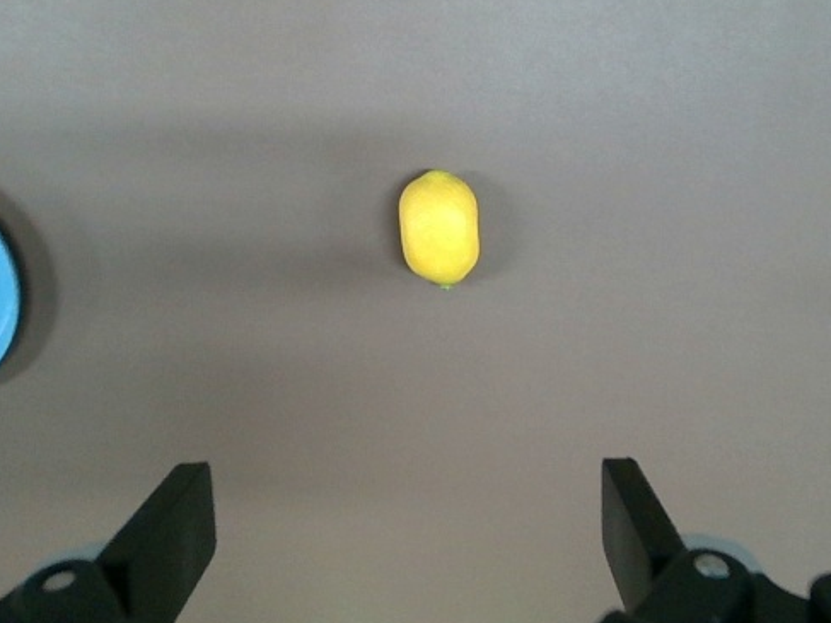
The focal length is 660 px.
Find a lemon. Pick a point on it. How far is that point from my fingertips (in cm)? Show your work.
Where the fingertips would meet: pixel (409, 468), depth ≈ 16.4 cm
Lemon: pixel (439, 209), depth ≈ 46.0 cm
Ahead = object depth − fingertip depth = 46.0 − 16.4 = 29.6 cm
Right of the fingertips ≈ 0.1 cm
Down from the fingertips ≈ -7.3 cm
Straight-line distance = √(ahead² + right² + down²) = √(29.6² + 0.1² + (-7.3)²) = 30.5 cm
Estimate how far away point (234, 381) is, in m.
0.552
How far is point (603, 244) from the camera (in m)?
0.524
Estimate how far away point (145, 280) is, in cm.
53.3
